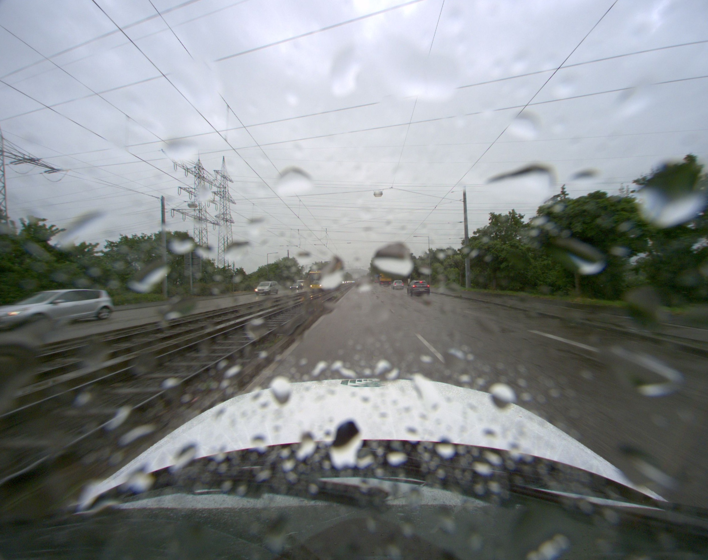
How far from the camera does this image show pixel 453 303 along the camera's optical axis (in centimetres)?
1582

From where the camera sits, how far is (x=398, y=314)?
11.5 metres

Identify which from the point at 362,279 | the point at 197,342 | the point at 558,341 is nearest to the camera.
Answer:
the point at 558,341

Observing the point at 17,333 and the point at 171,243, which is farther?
the point at 171,243

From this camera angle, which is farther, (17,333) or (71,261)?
(71,261)

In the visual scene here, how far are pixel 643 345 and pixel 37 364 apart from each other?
13.2 meters

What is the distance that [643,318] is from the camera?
7913 mm

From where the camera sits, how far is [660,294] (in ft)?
51.4

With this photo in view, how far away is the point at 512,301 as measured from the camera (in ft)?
48.4

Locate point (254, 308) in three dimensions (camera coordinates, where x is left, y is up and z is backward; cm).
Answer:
(684, -197, -1734)

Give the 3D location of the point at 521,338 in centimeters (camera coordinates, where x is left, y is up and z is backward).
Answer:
(-395, -145, -646)

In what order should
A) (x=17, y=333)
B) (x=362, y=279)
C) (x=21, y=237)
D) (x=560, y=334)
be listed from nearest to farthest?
(x=560, y=334), (x=17, y=333), (x=21, y=237), (x=362, y=279)

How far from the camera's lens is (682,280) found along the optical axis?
14120 mm

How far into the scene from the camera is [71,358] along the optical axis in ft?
21.4

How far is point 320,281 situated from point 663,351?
123 ft

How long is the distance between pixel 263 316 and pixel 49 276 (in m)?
17.9

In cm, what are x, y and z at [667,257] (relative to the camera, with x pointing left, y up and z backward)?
(-1799, 123, -1547)

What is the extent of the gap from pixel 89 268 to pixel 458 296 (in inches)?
1320

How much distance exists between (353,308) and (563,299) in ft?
37.0

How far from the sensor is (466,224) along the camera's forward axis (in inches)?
1151

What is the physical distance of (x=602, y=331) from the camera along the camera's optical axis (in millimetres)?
7203

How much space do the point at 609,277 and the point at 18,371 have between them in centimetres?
2490
